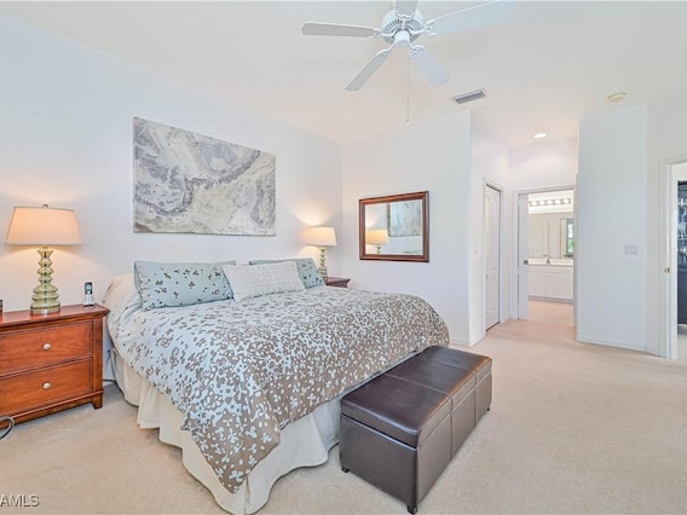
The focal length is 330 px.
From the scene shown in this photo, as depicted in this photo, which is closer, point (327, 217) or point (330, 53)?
point (330, 53)

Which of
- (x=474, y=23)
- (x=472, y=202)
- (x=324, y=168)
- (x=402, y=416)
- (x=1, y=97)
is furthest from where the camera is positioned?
(x=324, y=168)

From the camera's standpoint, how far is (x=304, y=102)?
353 cm

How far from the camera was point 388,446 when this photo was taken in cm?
157

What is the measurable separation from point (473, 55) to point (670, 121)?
7.69 feet

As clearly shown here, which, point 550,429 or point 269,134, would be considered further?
point 269,134

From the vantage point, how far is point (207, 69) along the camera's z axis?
2.89 metres

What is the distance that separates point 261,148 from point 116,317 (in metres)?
2.31

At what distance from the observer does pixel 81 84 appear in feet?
8.45

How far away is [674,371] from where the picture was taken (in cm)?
306

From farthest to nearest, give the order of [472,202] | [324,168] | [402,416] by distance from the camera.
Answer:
[324,168] → [472,202] → [402,416]

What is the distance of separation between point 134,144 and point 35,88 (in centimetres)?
67

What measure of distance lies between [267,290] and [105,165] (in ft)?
5.43

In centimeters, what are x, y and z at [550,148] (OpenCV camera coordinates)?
(297, -157, 479)

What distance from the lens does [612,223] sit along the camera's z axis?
3.84 metres

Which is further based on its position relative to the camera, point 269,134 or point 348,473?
point 269,134

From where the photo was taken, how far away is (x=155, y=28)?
7.80 ft

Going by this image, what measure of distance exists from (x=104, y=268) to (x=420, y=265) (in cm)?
330

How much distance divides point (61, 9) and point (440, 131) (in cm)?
353

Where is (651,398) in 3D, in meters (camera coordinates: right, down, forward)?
(2.35, 1.07, 2.55)

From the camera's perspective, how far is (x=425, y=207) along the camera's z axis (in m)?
4.14

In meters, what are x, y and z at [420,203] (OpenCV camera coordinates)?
(0.97, -0.68, 4.22)

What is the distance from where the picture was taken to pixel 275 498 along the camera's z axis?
156 cm
